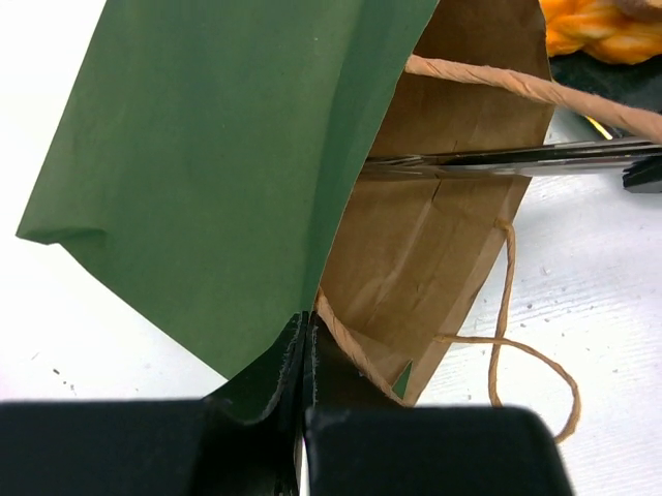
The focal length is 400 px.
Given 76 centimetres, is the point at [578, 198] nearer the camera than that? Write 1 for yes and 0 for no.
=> 1
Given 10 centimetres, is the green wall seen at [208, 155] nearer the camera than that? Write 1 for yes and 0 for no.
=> 0
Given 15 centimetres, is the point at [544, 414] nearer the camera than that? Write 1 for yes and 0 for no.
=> 0
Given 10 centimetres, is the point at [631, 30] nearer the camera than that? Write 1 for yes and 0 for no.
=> 0
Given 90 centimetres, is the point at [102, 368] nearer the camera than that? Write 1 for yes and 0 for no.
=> 1
